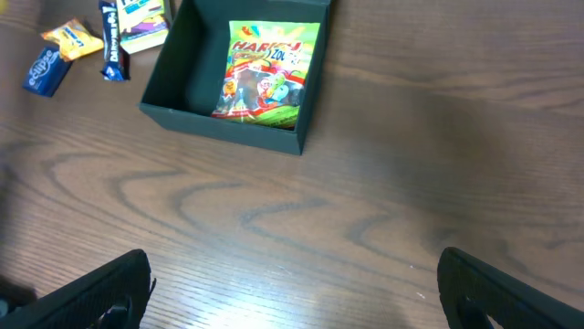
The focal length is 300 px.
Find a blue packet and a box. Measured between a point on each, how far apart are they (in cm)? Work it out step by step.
Blue packet: pixel (49, 68), depth ≈ 44.9 cm
Box: pixel (183, 88), depth ≈ 44.0 cm
Gap in the image plane ≈ 21.3 cm
Depth gap = 44.9 - 44.0 = 0.9 cm
Straight-line distance = sqrt(gap in the image plane^2 + depth gap^2) = sqrt(21.3^2 + 0.9^2) = 21.3 cm
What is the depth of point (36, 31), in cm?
50.1
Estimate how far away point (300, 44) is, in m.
0.401
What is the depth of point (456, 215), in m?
0.361
